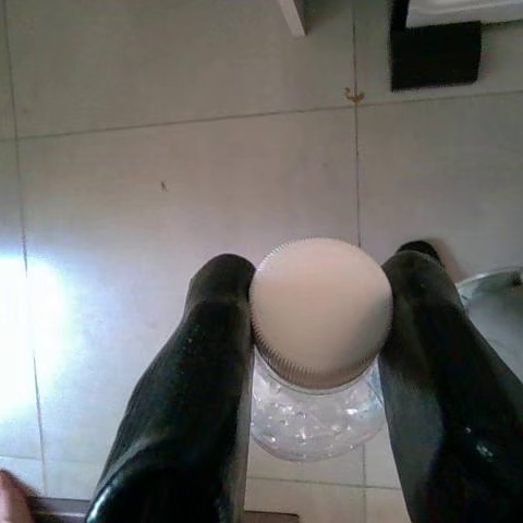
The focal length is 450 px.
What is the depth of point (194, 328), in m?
0.071
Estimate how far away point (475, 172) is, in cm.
62.8
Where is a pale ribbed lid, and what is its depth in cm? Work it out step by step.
Location: (319, 293)
Endpoints: (320, 239), (320, 387)
Span in pixels = 387 - 239 = 148 px
Physical span ≈ 3.0 cm
Depth = focal length × physical span / span in pixels = 450 × 3.0 / 148 = 9.1 cm
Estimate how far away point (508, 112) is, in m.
0.614
